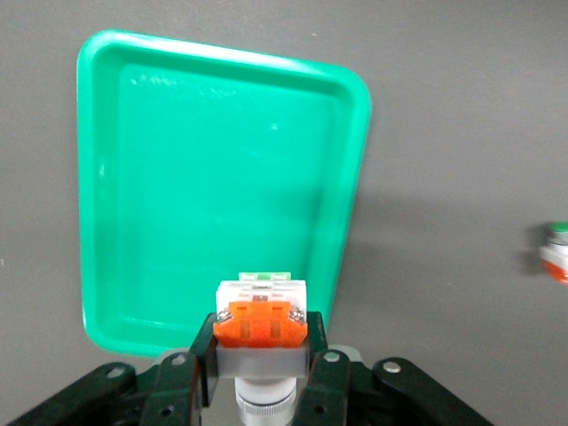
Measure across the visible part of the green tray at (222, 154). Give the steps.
Real size ≈ 26.3 cm
Edge pixels: (79, 185), (347, 228)
Size in the image = √((347 - 79)² + (228 - 185)²) = 271 px
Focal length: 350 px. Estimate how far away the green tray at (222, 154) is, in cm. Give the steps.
Depth = focal length × real size / size in the image = 350 × 26.3 / 271 = 34.0 cm
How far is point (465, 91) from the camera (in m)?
0.332
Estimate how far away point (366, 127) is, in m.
0.315
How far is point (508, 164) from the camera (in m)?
0.353
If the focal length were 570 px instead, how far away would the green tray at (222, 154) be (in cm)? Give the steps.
Depth = focal length × real size / size in the image = 570 × 26.3 / 271 = 55.3 cm
